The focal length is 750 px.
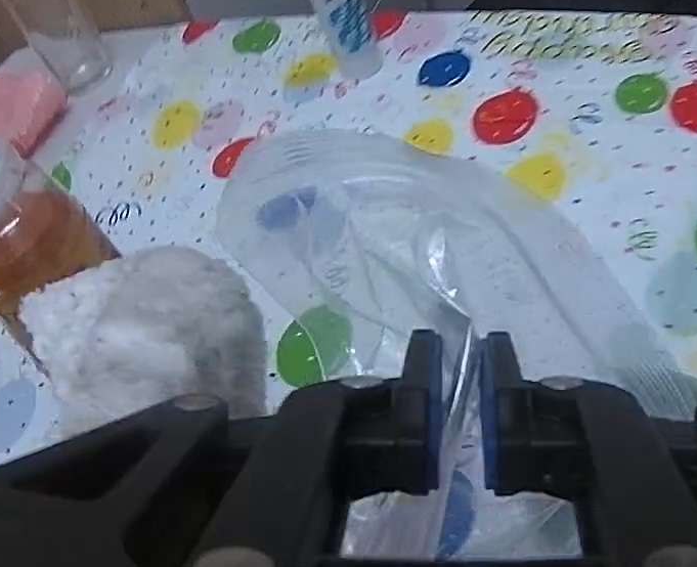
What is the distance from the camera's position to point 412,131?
0.49 meters

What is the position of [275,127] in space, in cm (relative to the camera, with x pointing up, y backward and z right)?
(11.1, -54.2, -5.4)

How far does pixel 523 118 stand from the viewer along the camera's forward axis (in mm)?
472

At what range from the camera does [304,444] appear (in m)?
0.08

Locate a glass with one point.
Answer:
[70,37]

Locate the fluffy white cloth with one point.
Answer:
(151, 323)

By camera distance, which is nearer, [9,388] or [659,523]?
[659,523]

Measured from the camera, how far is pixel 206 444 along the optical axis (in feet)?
0.28

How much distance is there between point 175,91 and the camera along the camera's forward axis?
0.62 m

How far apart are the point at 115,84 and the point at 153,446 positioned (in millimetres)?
636

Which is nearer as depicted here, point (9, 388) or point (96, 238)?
point (96, 238)

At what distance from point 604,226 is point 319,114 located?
0.23 meters

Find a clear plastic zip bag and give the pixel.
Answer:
(397, 211)

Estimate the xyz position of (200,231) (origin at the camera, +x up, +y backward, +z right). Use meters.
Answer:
(0.032, -0.502, -0.099)

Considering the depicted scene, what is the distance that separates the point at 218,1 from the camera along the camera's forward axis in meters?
0.75

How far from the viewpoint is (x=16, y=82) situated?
0.65 m

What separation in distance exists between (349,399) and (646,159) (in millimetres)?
378

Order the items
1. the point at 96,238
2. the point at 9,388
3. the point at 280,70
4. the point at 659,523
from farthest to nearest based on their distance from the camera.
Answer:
the point at 280,70
the point at 9,388
the point at 96,238
the point at 659,523

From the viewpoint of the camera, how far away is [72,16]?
63.9cm
